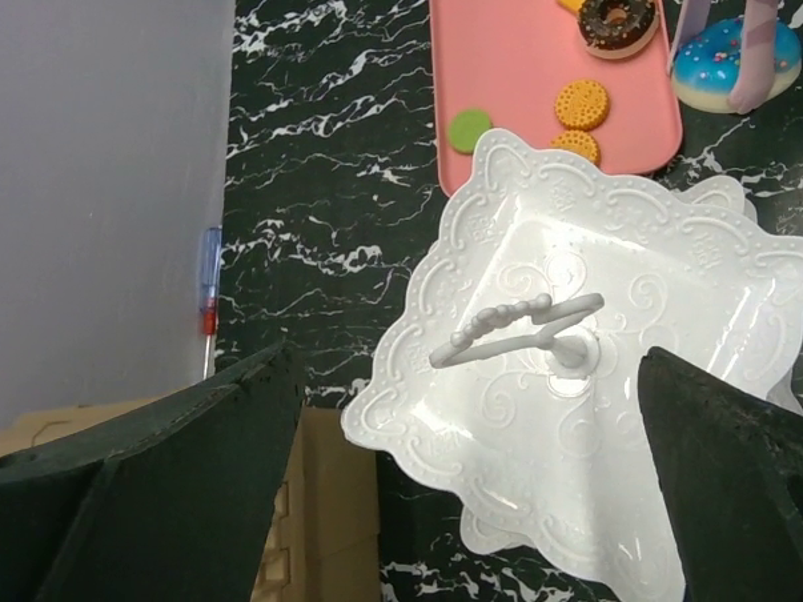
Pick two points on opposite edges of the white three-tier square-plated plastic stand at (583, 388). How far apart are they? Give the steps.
True span ≈ 15.3 cm
Opposite edges: (505, 547), (680, 193)
Span in the image = √((680 - 505)² + (547 - 193)²) = 395 px
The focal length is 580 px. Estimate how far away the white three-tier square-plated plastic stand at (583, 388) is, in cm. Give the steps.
Distance from the camera = focal length · true span / span in the image = 580 · 15.3 / 395 = 22.5 cm
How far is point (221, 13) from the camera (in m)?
0.695
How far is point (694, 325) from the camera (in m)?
0.213
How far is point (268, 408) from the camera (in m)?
0.124
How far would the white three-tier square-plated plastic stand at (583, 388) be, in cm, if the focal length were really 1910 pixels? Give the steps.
Distance from the camera = focal length · true span / span in the image = 1910 · 15.3 / 395 = 74.0 cm
